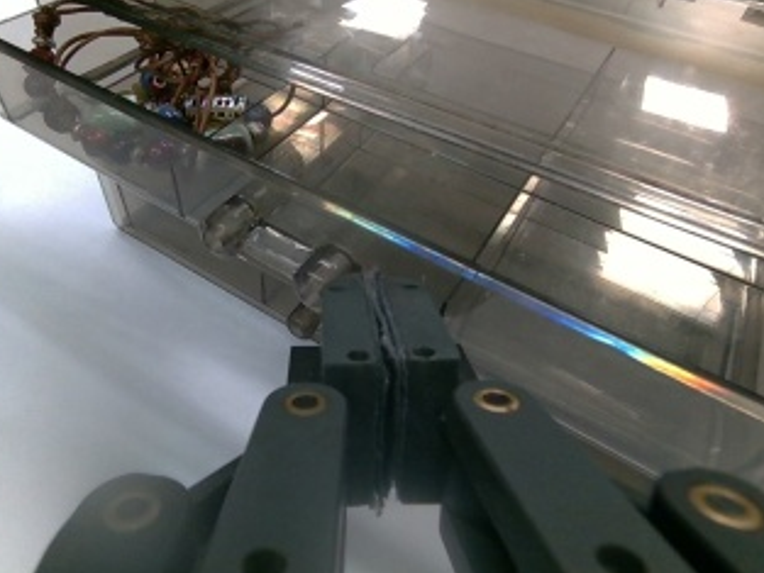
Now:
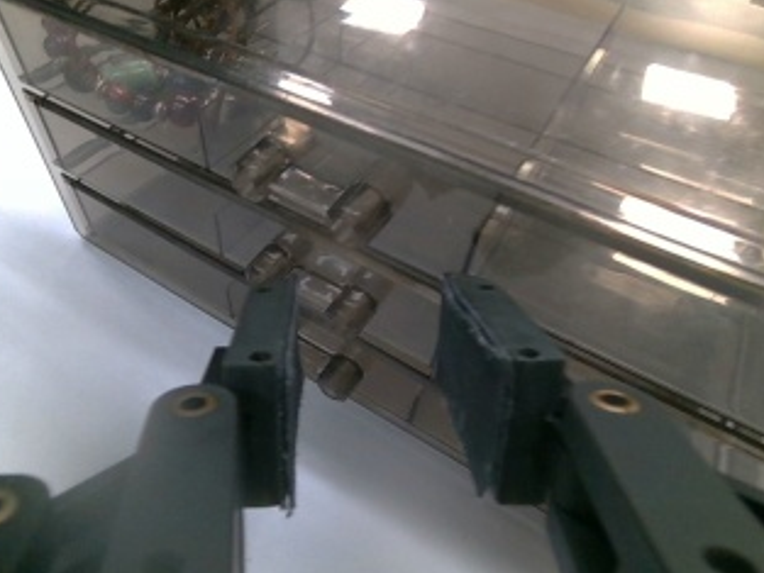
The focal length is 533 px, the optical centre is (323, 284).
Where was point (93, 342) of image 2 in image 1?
[132, 323]
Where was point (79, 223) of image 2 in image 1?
[117, 214]
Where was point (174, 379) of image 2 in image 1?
[209, 357]
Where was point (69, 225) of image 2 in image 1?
[107, 216]
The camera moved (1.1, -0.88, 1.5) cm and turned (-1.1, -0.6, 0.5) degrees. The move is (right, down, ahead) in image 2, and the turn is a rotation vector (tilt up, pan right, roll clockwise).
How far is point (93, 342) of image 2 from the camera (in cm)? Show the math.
Match in image 1: (132, 323)
Lens distortion: small
Corrected for the turn = (132, 323) rotated by (1.1, 0.6, -0.5) degrees = (139, 314)
Shift in x = 139 - 93 = 46 px
Pixels from centre = 139 - 323 = -184 px
Depth = (focal length × move right - pixels from centre × move ahead) / shift = (533 × 1.1 - (-184) × 1.5) / 46 = (586.3 - (-276)) / 46 = 862.3 / 46 = 18.7 cm
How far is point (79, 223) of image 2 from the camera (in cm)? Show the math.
Match in image 1: (117, 214)
Lens distortion: small
Corrected for the turn = (117, 214) rotated by (1.1, 0.6, -0.5) degrees = (122, 206)
Shift in x = 122 - 79 = 43 px
Pixels from centre = 122 - 323 = -201 px
Depth = (focal length × move right - pixels from centre × move ahead) / shift = (533 × 1.1 - (-201) × 1.5) / 43 = (586.3 - (-301.5)) / 43 = 887.8 / 43 = 20.6 cm
